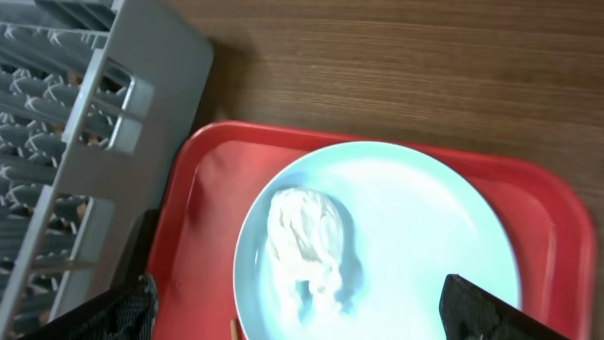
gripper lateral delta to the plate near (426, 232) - right by 8.7 centimetres
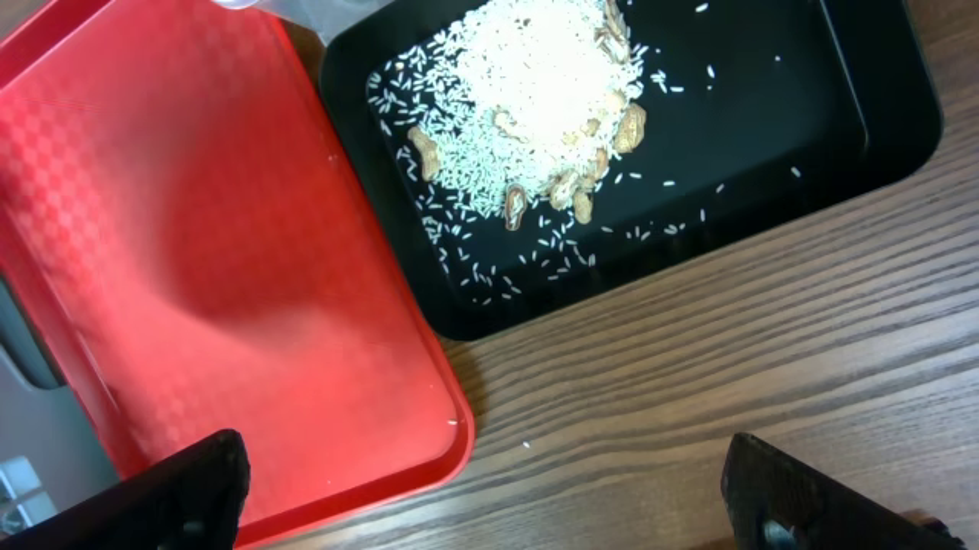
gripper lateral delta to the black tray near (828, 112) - right by 18.2 centimetres
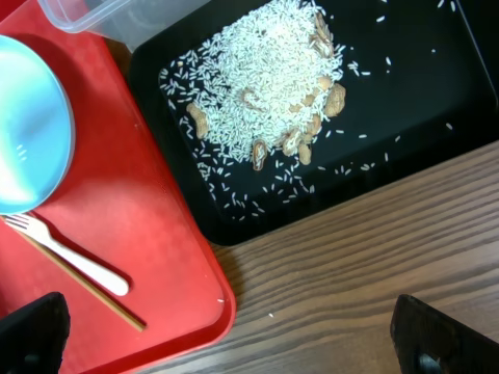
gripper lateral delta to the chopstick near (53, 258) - left by 19.9 centimetres
